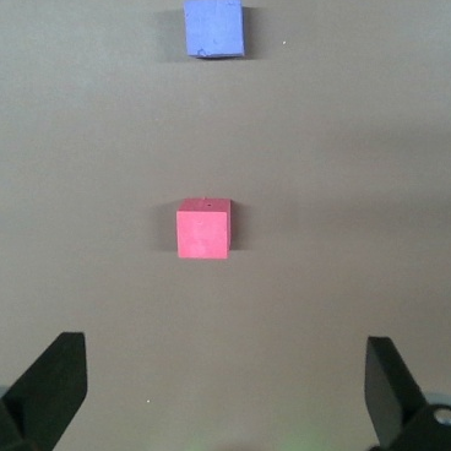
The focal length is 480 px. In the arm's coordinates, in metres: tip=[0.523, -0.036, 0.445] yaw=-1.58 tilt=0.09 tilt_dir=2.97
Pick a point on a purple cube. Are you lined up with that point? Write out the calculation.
Purple cube: pixel (212, 18)
Where the gripper would land: (253, 171)
Error right in the image ~ -0.040 m
Error up in the image ~ 0.178 m
Image right, in the arm's axes = (cos(yaw), sin(yaw)) = (cos(-1.58), sin(-1.58)) = (-0.009, -1.000)
Image up, in the arm's axes = (-sin(yaw), cos(yaw)) = (1.000, -0.009)
Move = error right * image right + error up * image up = -0.040 * (-0.009, -1.000) + 0.178 * (1.000, -0.009) = (0.178, 0.038) m
New position = tip + move = (0.523, -0.036) + (0.178, 0.038) = (0.701, 0.002) m
Length of the move = sqrt(0.178**2 + 0.038**2) = 0.182 m
Lined up (within 0.02 m)? 0.182 >= 0.02, so no
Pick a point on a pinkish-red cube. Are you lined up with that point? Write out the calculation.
Pinkish-red cube: pixel (201, 216)
Where the gripper would land: (253, 171)
Error right in the image ~ -0.061 m
Error up in the image ~ -0.044 m
Image right, in the arm's axes = (cos(yaw), sin(yaw)) = (cos(-1.58), sin(-1.58)) = (-0.009, -1.000)
Image up, in the arm's axes = (-sin(yaw), cos(yaw)) = (1.000, -0.009)
Move = error right * image right + error up * image up = -0.061 * (-0.009, -1.000) + (-0.044) * (1.000, -0.009) = (-0.043, 0.061) m
New position = tip + move = (0.523, -0.036) + (-0.043, 0.061) = (0.480, 0.025) m
Length of the move = sqrt((-0.043)**2 + 0.061**2) = 0.075 m
Lined up (within 0.02 m)? 0.075 >= 0.02, so no
